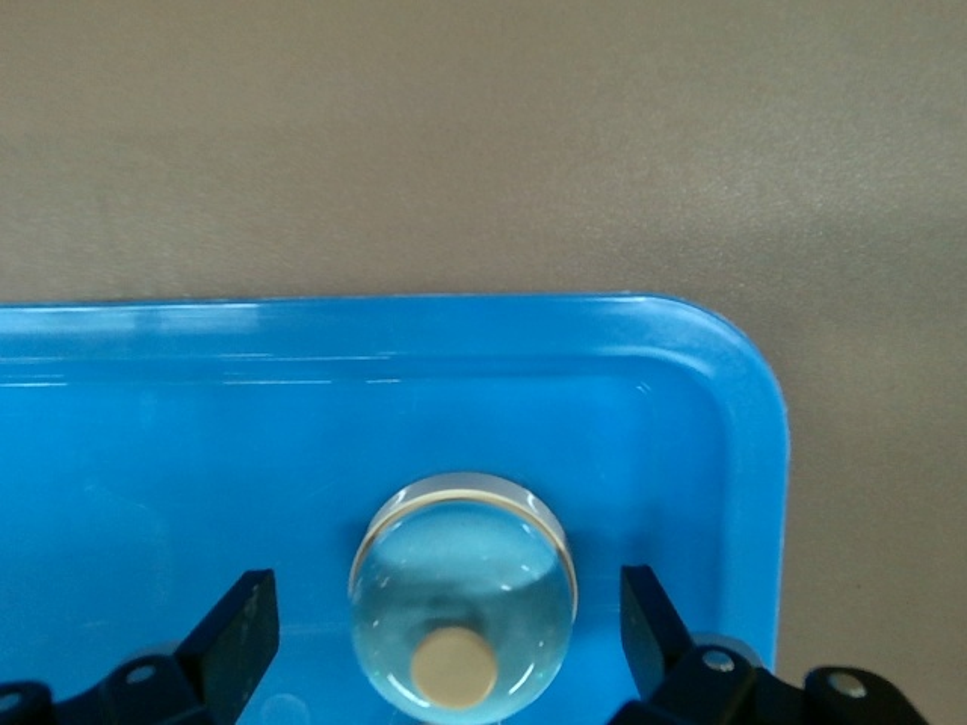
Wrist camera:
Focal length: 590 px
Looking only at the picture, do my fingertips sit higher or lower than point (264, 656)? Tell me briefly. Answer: The fingertips are higher in the picture.
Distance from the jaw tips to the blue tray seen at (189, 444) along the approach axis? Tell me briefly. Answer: About 0.012 m.
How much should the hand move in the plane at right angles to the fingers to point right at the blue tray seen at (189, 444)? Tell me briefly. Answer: Shift it 0.076 m left and 0.035 m up.
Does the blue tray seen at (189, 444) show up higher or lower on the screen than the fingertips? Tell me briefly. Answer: In the photo, the blue tray seen at (189, 444) appears higher than the fingertips.
